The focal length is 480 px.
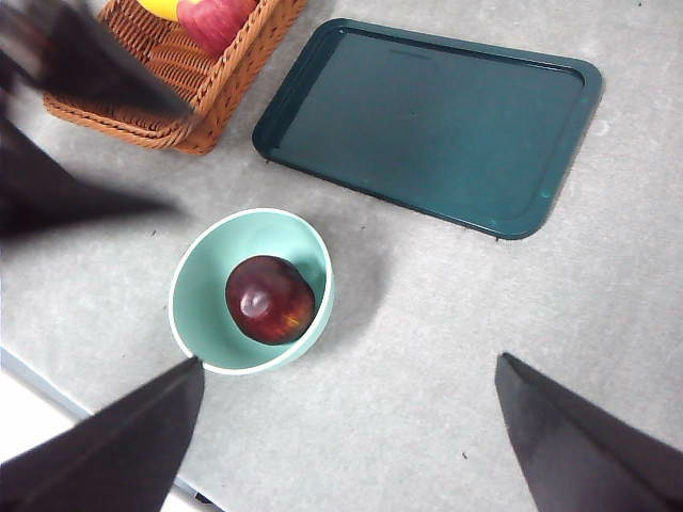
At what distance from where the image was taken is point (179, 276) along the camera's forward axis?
14.19 inches

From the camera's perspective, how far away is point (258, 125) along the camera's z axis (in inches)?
17.79

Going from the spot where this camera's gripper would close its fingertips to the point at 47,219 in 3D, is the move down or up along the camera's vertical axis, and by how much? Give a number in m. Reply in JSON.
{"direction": "up", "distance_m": 0.044}

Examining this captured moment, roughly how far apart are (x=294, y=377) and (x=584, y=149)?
0.275 metres

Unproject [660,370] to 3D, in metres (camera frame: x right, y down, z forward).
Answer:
(0.189, 0.071, 0.294)

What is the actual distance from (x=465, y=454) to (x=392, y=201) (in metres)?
0.191

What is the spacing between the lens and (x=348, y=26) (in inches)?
18.42

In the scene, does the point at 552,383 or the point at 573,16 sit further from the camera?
the point at 573,16

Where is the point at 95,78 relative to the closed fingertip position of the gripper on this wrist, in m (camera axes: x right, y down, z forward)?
(-0.106, -0.102, 0.076)

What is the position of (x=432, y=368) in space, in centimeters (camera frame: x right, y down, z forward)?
(5.7, 7.8, 33.0)

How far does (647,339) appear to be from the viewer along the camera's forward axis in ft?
0.992

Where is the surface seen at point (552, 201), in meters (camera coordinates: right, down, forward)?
(0.146, -0.039, 0.348)

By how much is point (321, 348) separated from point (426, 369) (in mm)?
79

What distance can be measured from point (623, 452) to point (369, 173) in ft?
1.118

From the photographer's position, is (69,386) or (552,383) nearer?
(552,383)

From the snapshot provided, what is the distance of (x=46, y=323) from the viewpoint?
433mm

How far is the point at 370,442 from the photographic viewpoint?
32.2 centimetres

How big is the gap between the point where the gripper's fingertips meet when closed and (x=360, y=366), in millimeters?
226

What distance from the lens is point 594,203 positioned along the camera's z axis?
1.132ft

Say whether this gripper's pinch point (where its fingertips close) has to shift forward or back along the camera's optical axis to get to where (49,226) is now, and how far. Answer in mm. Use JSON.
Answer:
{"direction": "forward", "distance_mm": 82}

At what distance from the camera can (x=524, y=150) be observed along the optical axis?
0.371 meters

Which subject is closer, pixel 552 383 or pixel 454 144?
pixel 552 383

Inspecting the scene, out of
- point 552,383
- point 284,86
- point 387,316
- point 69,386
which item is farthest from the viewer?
point 284,86

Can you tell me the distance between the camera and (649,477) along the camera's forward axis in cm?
7.0

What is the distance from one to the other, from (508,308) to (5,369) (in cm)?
43.2

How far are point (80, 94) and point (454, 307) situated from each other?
0.840ft

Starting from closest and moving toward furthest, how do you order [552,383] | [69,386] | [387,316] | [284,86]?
[552,383] → [387,316] → [69,386] → [284,86]
